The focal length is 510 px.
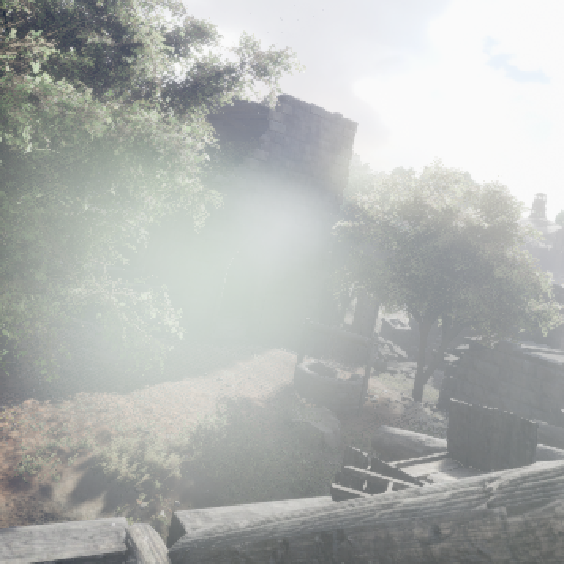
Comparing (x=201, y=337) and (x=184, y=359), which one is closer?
(x=184, y=359)

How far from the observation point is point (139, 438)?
948cm

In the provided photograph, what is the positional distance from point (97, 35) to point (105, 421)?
254 inches

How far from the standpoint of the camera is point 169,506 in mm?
8483

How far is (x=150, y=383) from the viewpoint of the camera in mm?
11786

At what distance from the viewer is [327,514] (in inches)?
97.5

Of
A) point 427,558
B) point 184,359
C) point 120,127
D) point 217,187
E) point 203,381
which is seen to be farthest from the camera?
point 217,187

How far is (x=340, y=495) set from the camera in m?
3.57

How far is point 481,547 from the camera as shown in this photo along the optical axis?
66.9 inches

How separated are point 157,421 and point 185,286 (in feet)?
31.2

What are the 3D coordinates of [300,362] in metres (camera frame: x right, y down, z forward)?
(0.63, 2.22, 15.42)

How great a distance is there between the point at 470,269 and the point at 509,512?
1406 cm

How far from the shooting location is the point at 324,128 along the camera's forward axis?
20.5 m

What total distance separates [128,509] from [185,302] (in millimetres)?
11277

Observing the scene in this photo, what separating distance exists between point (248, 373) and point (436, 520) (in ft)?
43.2

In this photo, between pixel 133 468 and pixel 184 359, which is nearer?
pixel 133 468

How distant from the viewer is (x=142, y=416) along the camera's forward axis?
10.3 meters

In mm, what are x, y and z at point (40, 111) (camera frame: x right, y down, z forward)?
(-1914, -1383, 4052)

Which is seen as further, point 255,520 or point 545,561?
point 255,520

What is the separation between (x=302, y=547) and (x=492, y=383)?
15182 mm

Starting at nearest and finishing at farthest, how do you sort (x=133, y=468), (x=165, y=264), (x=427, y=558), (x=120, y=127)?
(x=427, y=558), (x=120, y=127), (x=133, y=468), (x=165, y=264)

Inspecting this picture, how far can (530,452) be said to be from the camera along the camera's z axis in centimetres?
544

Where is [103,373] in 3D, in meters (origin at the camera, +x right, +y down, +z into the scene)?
(-3.70, 1.80, 11.60)
